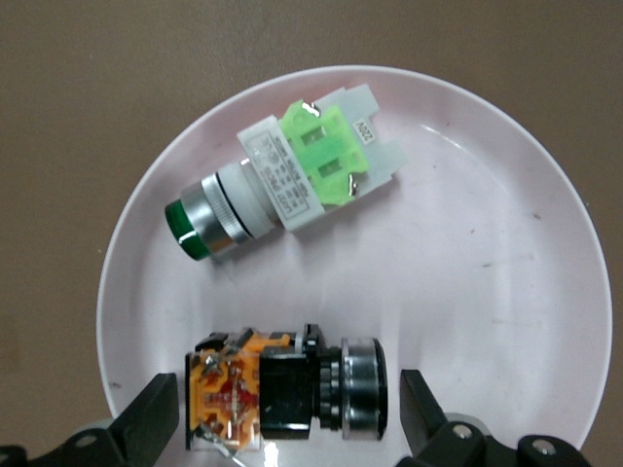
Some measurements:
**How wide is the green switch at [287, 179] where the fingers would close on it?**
Around 3.7 centimetres, I'd say.

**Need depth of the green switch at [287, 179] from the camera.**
Maybe 12.3 centimetres.

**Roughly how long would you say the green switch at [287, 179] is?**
Estimated 7.7 centimetres.

